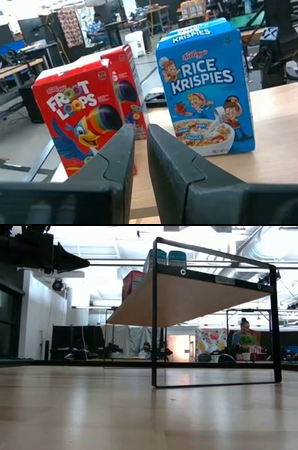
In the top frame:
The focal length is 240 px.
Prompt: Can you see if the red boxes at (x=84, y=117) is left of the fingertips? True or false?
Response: true

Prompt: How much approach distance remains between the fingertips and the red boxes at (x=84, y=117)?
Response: To be level with the red boxes at (x=84, y=117), the gripper must still advance 0.106 metres.

